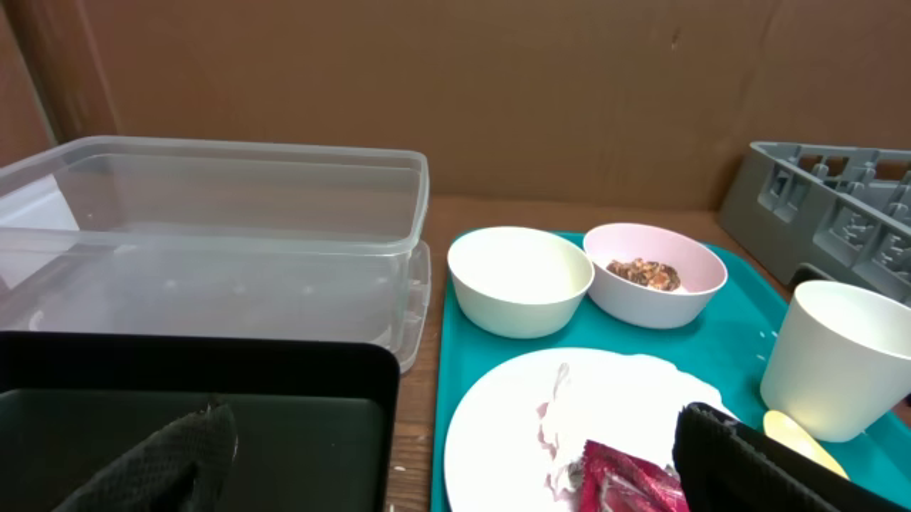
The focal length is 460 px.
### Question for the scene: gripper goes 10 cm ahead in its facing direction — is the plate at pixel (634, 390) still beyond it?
Yep.

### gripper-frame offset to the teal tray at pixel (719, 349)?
Right by 21.2 cm, down by 15.7 cm, forward by 22.9 cm.

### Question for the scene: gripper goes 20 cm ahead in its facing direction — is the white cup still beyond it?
Nope.

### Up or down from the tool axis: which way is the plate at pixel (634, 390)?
Down.

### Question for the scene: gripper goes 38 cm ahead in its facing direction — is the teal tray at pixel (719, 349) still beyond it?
Nope.

